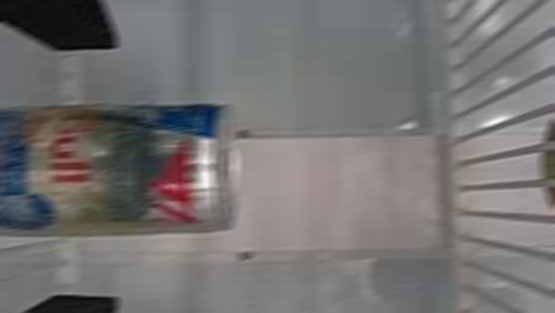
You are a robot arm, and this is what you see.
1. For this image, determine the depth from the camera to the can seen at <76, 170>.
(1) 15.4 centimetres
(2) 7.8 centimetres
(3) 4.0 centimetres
(1)
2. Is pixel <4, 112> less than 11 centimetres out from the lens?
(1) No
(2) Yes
(1)
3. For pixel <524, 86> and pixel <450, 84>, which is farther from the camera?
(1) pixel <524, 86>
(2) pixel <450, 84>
(2)
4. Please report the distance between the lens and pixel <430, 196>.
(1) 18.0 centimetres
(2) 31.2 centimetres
(2)
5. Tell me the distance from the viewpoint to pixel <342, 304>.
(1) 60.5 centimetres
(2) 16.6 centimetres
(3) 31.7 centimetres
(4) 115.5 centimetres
(3)
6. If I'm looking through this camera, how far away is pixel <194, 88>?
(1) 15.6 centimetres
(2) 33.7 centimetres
(2)
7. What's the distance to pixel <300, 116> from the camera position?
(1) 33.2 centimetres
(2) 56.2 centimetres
(1)
